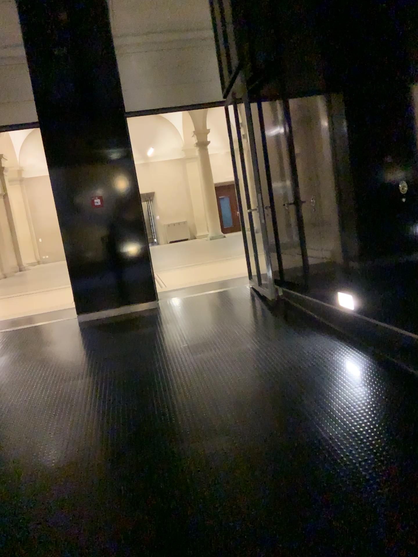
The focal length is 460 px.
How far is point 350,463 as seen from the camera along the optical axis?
7.45 feet

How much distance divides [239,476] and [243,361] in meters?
1.43

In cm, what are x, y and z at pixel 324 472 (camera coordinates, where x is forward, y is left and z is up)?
(224, -56, -96)

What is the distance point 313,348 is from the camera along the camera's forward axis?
379 cm

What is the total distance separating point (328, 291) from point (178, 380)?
1.54 meters

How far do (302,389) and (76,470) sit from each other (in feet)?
4.93

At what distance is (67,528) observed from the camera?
2111 mm

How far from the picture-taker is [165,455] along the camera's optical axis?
2590 millimetres

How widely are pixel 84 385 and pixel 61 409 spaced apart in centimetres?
38

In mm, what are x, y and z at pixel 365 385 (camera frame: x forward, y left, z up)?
(3129, -1065, -762)

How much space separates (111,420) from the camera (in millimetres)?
3109

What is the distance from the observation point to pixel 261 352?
381 cm

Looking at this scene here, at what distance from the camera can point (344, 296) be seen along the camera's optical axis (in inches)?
156

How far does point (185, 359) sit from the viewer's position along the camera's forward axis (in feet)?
12.8

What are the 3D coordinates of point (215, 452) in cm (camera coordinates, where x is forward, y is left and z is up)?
(256, -4, -100)

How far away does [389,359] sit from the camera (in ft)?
11.4
